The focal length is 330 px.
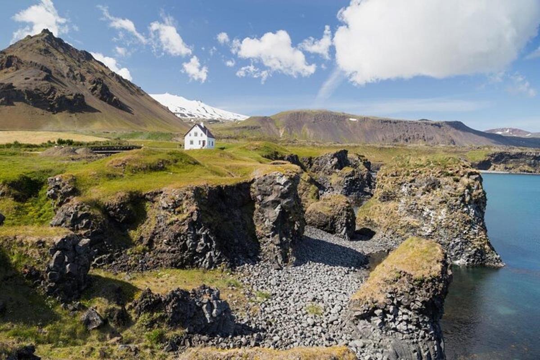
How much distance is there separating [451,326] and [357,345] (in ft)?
42.8

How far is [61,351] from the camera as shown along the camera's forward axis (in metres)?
18.5

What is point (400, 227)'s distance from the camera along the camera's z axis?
5716 centimetres

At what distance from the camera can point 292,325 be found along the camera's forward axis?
90.7 ft

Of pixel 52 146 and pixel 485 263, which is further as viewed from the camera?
pixel 52 146

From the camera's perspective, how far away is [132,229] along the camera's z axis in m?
35.2

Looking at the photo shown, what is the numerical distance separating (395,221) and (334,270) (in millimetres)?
22694

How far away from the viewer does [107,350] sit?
779 inches

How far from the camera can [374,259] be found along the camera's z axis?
161 feet

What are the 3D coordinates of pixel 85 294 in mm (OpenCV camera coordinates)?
(-13455, 8395, 23922)

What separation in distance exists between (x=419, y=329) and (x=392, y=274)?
4.37m

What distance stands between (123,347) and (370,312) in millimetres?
18124

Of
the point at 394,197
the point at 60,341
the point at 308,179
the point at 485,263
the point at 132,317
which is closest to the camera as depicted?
the point at 60,341

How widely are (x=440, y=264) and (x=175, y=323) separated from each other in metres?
21.9

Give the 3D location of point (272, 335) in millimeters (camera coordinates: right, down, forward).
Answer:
(231, 12300, 25844)

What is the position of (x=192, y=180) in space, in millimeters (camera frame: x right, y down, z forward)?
(-9614, 84, 40812)

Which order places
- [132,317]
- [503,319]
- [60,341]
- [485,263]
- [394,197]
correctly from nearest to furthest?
[60,341]
[132,317]
[503,319]
[485,263]
[394,197]

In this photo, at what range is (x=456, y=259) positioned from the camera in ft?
163

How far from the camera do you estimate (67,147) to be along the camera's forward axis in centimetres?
6256

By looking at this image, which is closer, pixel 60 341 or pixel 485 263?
pixel 60 341

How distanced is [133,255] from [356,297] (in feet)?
71.7

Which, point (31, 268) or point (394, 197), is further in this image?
point (394, 197)

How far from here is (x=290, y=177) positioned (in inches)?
1667
